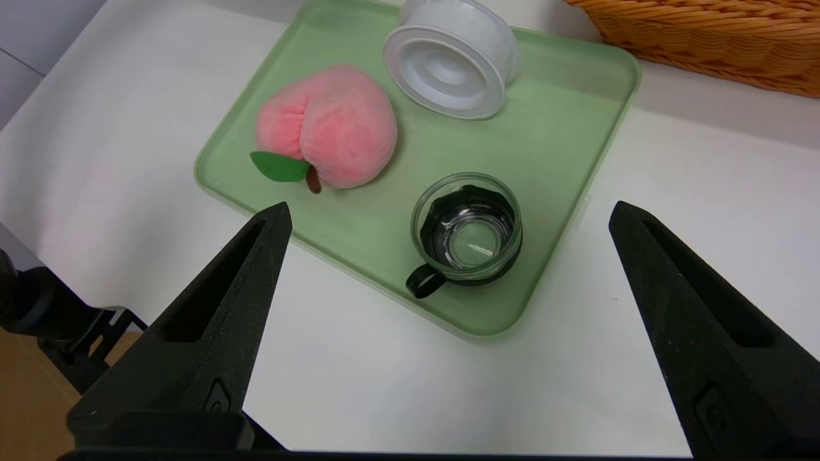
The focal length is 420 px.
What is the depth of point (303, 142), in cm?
31.7
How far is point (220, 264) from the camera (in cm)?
9.0
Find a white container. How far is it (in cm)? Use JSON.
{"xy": [451, 47], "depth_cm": 29.5}
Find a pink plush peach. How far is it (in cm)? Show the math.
Location: (325, 123)
Opposite edges: (278, 92), (392, 153)
Apparent size = √((392 − 278)² + (153 − 92)²) = 129 px
Actual size ≈ 10.3 cm
Depth = focal length × actual size / apparent size = 420 × 10.3 / 129 = 33.5 cm
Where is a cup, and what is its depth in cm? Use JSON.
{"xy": [465, 226], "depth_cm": 33.6}
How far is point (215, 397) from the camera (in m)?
0.074
